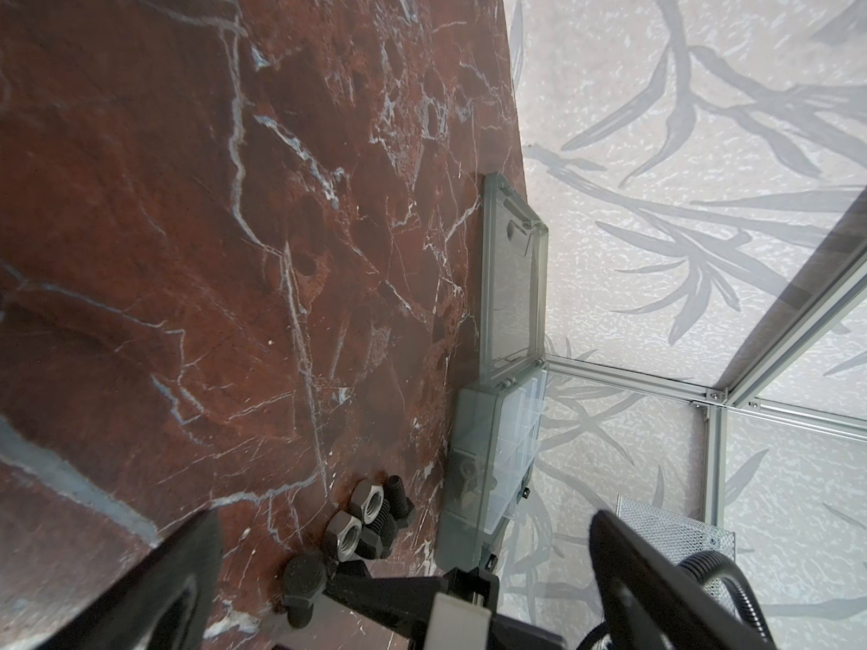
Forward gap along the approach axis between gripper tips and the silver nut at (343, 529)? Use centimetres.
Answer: 8 centimetres
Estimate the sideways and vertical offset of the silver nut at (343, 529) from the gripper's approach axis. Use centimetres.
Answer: 4 centimetres to the left, then 11 centimetres down
